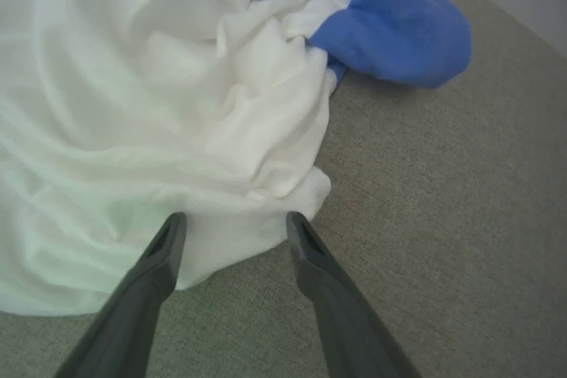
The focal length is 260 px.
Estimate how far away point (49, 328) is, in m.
0.115
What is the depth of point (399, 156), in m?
0.149
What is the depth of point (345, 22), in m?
0.135
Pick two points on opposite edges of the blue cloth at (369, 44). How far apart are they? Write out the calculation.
True size ≈ 9.7 cm
Edge pixels: (312, 44), (471, 44)
Apparent size = 471 - 312 = 159 px
